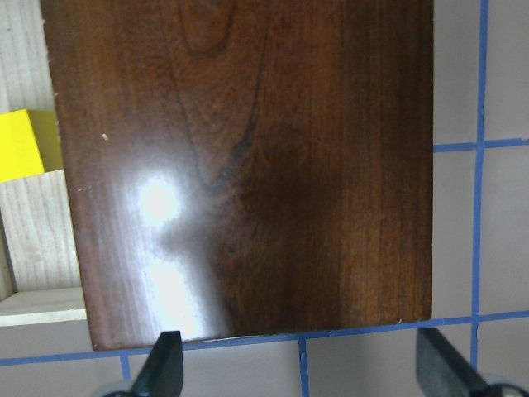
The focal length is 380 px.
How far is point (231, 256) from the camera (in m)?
0.28
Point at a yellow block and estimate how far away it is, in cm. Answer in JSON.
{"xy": [30, 149], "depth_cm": 29.7}
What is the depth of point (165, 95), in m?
0.26
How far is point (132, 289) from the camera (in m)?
0.28
